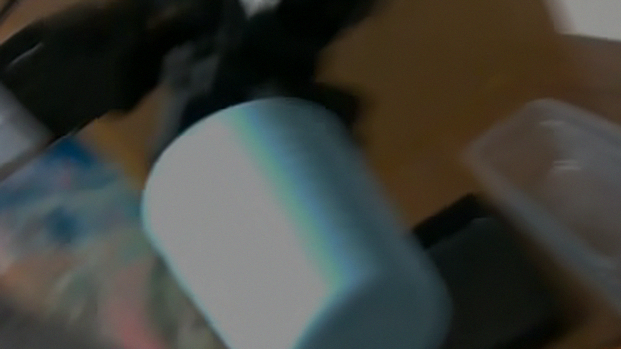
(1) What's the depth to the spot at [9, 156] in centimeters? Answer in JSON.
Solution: {"answer_cm": 34.0}
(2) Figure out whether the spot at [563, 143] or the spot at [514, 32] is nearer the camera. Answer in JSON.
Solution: {"answer": "spot at [563, 143]"}
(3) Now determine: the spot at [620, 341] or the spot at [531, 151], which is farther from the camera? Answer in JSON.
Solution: {"answer": "spot at [531, 151]"}
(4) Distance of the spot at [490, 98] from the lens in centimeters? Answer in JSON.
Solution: {"answer_cm": 100.9}
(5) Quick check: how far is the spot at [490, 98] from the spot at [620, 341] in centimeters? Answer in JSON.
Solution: {"answer_cm": 63.2}
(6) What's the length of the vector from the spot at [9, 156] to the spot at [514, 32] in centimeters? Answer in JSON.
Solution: {"answer_cm": 91.1}
